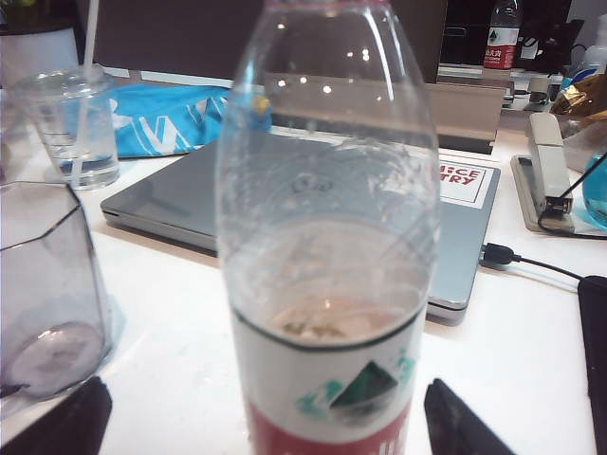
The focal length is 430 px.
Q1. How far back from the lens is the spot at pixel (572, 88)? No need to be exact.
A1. about 61 centimetres

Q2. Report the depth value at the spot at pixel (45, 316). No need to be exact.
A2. about 22 centimetres

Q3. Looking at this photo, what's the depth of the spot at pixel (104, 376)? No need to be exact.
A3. about 26 centimetres

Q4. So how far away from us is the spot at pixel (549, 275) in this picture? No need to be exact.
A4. about 33 centimetres

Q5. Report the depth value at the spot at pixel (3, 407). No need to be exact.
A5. about 24 centimetres

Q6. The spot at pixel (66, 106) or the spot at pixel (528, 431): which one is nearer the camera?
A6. the spot at pixel (528, 431)

